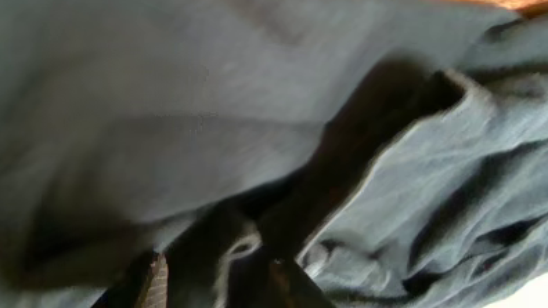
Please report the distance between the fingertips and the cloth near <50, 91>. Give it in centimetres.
About 5 centimetres from the cloth near <50, 91>.

